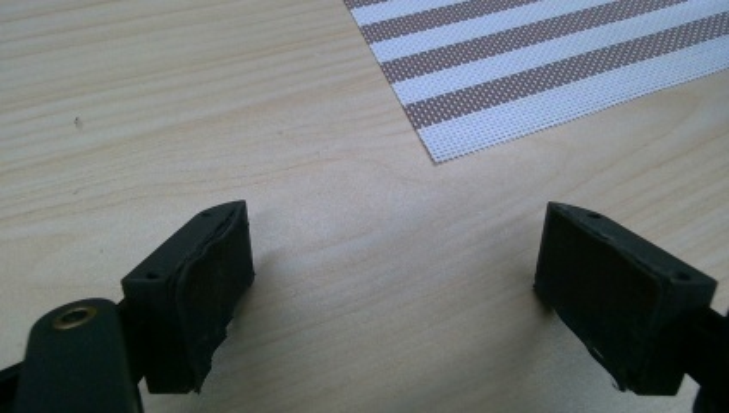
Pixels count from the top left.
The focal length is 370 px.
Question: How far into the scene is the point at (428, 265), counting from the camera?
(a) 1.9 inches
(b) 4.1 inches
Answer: b

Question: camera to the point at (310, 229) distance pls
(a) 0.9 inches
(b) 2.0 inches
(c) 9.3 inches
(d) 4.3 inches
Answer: d

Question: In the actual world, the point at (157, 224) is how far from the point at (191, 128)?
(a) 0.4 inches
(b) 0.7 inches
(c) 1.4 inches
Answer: c

